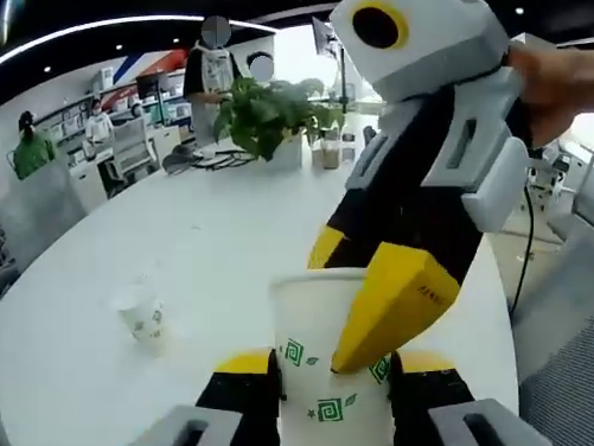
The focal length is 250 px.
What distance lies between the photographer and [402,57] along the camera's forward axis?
77 millimetres

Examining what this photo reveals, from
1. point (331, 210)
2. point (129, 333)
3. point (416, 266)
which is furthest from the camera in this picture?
point (331, 210)

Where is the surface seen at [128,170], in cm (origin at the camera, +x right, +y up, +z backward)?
(-189.3, 58.9, -227.5)

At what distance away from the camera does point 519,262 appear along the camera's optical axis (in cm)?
123.1

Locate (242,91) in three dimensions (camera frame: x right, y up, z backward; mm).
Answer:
(-163, 365, -623)

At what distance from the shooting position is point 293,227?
49.0cm

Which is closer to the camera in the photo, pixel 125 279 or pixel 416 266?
pixel 416 266

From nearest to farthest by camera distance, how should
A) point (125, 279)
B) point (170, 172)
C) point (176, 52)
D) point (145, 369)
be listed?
point (145, 369) → point (125, 279) → point (170, 172) → point (176, 52)

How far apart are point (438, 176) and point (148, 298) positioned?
31.2cm

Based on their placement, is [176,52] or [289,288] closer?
[289,288]

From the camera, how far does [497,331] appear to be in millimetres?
226

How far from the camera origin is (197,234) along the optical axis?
0.505 meters

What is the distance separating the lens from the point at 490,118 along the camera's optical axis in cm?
5.8

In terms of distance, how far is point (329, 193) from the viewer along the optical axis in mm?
598

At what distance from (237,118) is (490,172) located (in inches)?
27.11

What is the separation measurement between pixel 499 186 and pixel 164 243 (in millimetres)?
559

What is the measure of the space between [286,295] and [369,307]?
1.52 inches

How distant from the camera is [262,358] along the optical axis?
9.5 cm

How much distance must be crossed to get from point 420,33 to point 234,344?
33.3 cm

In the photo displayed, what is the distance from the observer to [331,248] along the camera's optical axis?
0.117 meters

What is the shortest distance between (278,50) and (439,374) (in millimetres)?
6620

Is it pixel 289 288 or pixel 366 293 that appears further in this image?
pixel 289 288

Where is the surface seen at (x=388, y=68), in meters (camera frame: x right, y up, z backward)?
(0.037, 0.067, -0.087)
